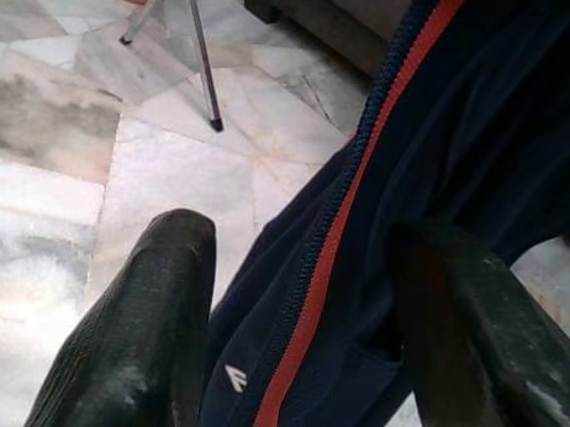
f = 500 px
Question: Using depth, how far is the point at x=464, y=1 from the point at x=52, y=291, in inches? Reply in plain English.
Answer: Best guess: 35.2 inches.

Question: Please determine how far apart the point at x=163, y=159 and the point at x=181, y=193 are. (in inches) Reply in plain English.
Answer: Around 4.1 inches.

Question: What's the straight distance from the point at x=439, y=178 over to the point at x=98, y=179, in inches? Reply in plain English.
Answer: approx 39.6 inches

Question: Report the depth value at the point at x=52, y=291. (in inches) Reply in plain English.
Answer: It's roughly 33.3 inches from the lens.

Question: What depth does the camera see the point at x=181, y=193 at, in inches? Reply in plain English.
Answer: Roughly 41.8 inches from the viewpoint.

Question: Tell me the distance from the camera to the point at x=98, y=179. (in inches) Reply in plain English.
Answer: Its depth is about 40.2 inches.

